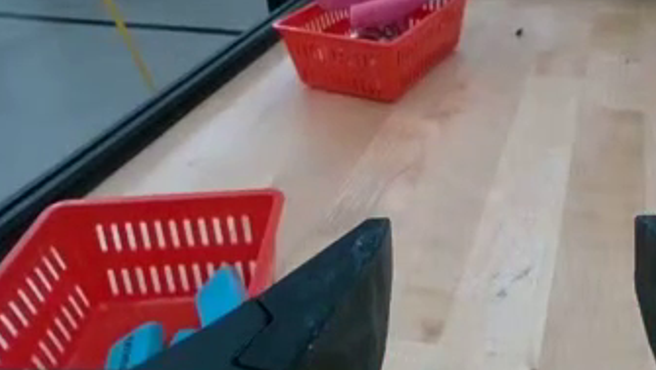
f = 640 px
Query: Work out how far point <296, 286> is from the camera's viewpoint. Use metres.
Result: 0.083
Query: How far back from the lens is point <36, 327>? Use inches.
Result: 12.0
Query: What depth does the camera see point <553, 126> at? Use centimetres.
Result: 43.1
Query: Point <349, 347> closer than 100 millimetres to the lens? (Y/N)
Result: Y
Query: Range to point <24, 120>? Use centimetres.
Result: 245.7
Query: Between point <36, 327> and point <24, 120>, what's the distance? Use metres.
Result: 2.362
